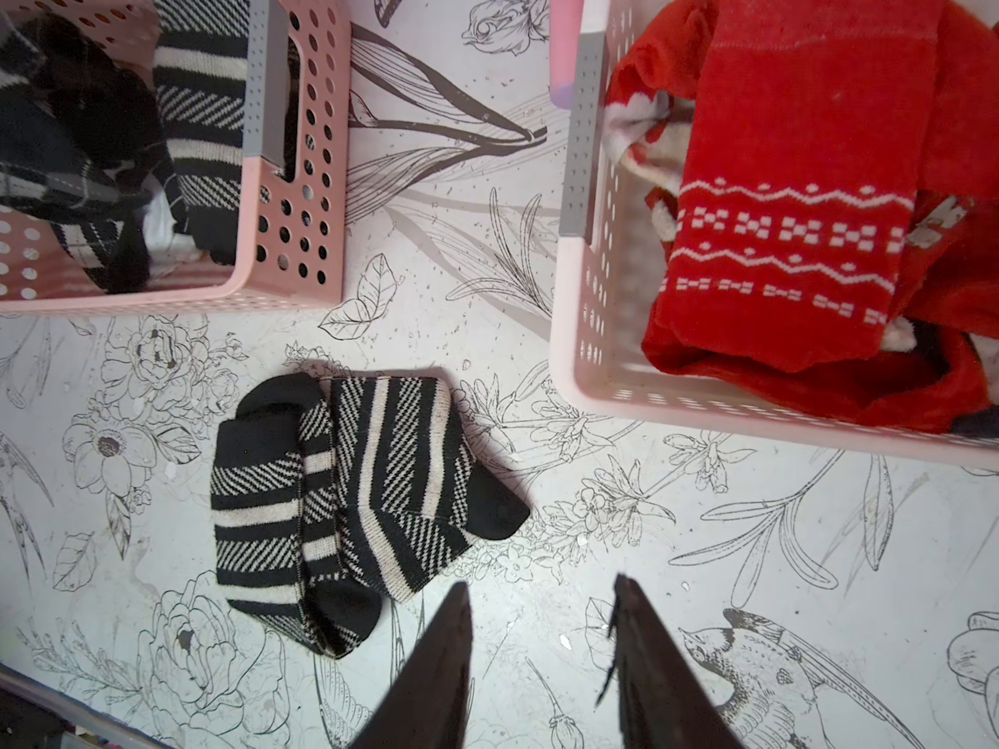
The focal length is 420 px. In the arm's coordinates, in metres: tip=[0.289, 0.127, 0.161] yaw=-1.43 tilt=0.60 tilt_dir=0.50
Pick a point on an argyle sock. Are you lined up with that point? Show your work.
Argyle sock: pixel (201, 53)
Going straight down, the gripper lands at: (607, 486)
Gap right in the image ≈ -0.225 m
Gap up in the image ≈ 0.232 m
Image right, in the arm's axes = (cos(yaw), sin(yaw)) = (cos(-1.43), sin(-1.43)) = (0.140, -0.990)
Image up, in the arm's axes = (-sin(yaw), cos(yaw)) = (0.990, 0.140)
Move = gap right × image right + gap up × image up = -0.225 × (0.140, -0.990) + 0.232 × (0.990, 0.140) = (0.198, 0.255) m
Target = tip + move = (0.289, 0.127) + (0.198, 0.255) = (0.487, 0.382) m
Distance to move = √(0.198² + 0.255²) = 0.323 m
Lined up (within 0.02 m)? 0.323 ≥ 0.02, so no
